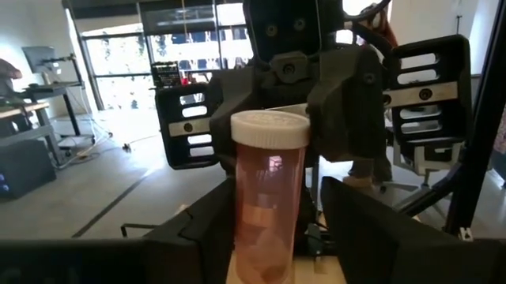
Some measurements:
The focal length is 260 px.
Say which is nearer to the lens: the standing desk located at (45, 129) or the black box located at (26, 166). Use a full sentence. Checking the standing desk located at (45, 129) against the black box located at (26, 166), the one with less depth is the black box.
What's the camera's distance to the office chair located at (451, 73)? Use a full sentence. Seen from the camera, the office chair located at (451, 73) lies at a depth of 5.8 in.
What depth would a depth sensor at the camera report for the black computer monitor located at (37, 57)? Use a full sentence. Measured from the camera, the black computer monitor located at (37, 57) is 139.3 in away.
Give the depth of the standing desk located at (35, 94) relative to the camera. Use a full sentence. The z-distance from the camera to the standing desk located at (35, 94) is 130.6 in.
